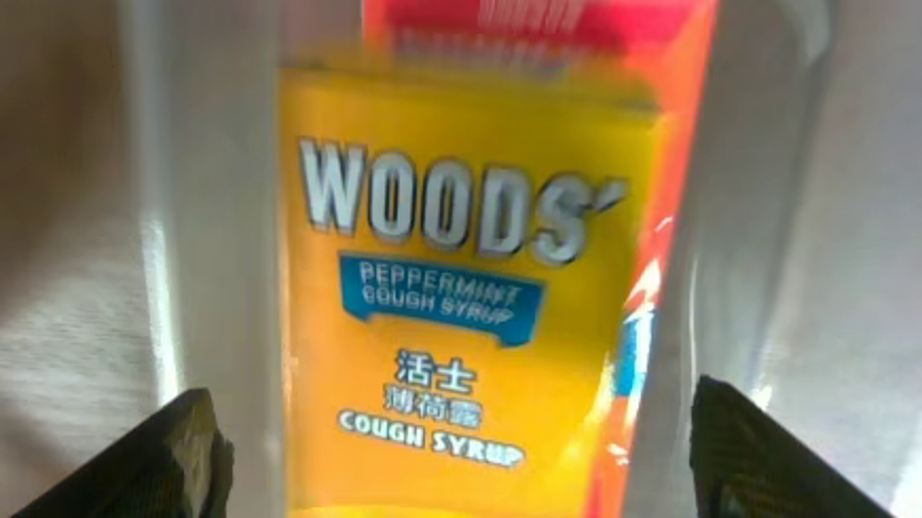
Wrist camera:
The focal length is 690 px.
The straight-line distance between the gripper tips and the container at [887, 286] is 147 mm.
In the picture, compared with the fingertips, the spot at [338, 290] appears higher.
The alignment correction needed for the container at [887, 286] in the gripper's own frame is 120 mm right and 30 mm down.
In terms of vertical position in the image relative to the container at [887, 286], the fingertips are further down.
